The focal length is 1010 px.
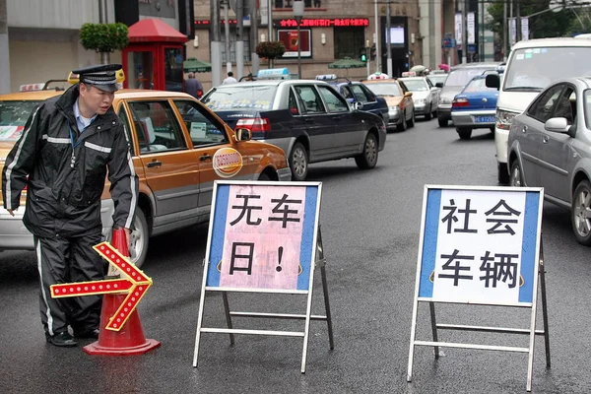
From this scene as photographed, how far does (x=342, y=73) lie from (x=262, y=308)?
2581 inches

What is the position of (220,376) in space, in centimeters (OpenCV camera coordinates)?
(-44, 105, 593)

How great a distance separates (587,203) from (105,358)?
5.38 meters

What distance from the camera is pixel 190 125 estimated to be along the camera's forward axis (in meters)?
10.2

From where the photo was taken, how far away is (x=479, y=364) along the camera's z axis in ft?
20.1

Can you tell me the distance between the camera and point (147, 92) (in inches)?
387

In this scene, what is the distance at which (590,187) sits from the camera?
9.75m

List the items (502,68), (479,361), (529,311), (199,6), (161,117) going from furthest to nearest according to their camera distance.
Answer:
(199,6) → (502,68) → (161,117) → (529,311) → (479,361)

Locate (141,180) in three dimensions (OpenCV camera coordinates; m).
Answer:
(-1.38, -0.15, 9.09)

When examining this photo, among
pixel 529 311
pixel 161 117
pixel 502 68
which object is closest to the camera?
pixel 529 311

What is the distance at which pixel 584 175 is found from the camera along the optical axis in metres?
9.98

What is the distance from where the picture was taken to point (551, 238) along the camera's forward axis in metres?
10.5

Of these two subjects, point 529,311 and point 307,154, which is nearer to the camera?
point 529,311

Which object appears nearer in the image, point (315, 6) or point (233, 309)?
point (233, 309)

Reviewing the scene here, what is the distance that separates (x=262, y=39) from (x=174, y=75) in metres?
43.7

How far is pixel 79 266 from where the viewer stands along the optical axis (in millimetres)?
6730

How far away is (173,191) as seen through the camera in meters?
9.54

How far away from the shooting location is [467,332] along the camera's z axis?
6.89 meters

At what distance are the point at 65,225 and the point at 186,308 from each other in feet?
5.02

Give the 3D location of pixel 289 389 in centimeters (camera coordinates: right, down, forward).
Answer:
(-4, 107, 565)

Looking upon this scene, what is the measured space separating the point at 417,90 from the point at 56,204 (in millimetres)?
29220

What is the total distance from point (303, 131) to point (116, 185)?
9422 millimetres

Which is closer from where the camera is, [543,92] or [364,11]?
[543,92]
